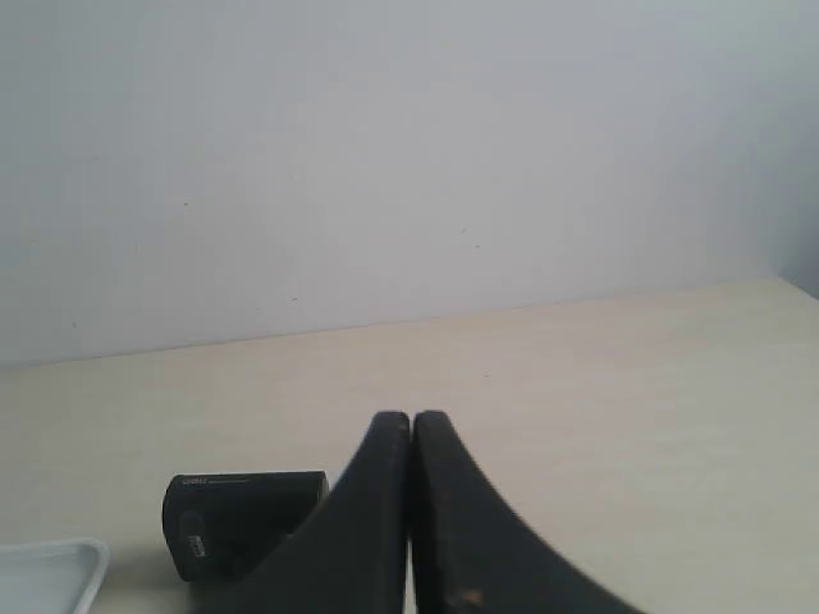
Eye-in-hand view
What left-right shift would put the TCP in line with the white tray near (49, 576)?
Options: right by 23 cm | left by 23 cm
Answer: left by 23 cm
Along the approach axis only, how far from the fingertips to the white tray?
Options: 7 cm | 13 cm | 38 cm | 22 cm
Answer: 22 cm
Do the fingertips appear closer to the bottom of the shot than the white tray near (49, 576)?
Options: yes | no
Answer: no
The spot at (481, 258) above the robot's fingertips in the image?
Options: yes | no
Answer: yes
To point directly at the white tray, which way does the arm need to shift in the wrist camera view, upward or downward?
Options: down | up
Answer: down
